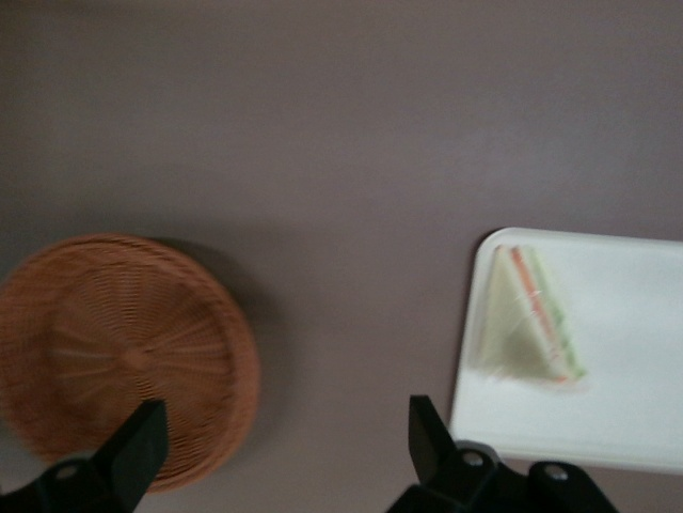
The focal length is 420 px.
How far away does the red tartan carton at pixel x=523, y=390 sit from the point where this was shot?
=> The camera can't see the red tartan carton from here.
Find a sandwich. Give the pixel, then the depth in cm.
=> x=530, y=319, 46.1 centimetres
